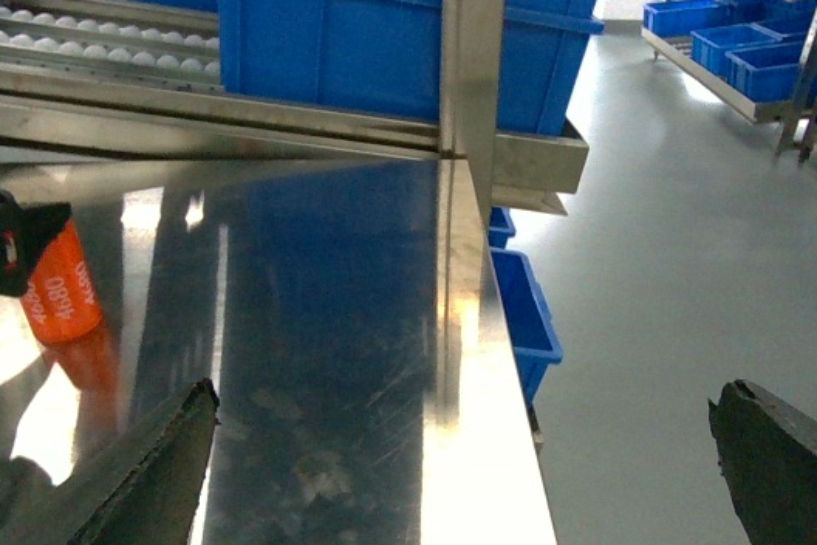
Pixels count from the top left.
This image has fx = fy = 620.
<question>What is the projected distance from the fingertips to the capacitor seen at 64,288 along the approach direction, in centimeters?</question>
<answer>Estimated 27.3 cm.</answer>
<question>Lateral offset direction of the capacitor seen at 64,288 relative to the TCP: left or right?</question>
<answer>For the capacitor seen at 64,288, it's left.</answer>
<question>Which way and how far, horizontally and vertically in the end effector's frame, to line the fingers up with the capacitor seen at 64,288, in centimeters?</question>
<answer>Move the gripper 24.8 cm to the left and 15.9 cm down.</answer>
